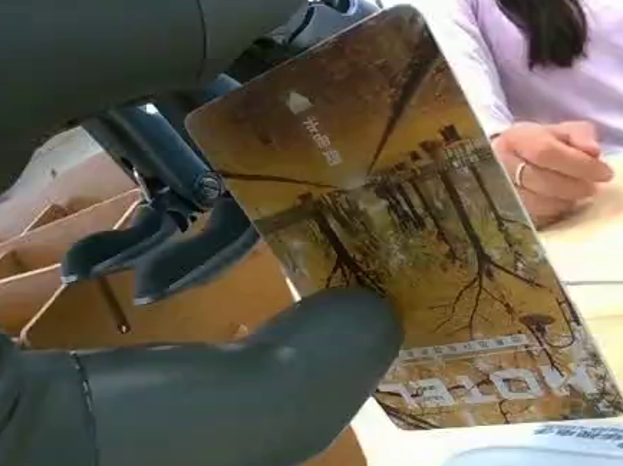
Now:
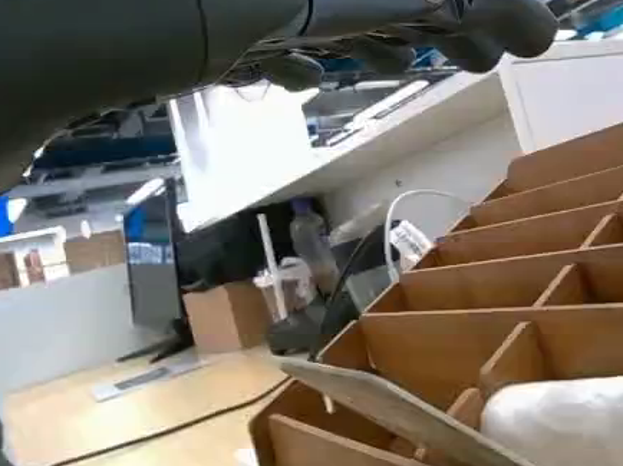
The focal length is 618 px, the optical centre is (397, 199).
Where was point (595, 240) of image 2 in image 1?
out of view
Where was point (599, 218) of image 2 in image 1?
out of view
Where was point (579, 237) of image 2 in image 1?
out of view
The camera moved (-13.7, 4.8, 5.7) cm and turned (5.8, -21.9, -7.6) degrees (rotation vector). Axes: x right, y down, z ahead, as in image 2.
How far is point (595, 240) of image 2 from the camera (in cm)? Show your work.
Match in image 1: out of view, so can't triangulate
Depth by eye: about 18.7 cm
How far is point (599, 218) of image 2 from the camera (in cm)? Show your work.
Match in image 1: out of view, so can't triangulate
Depth by eye: about 20.0 cm
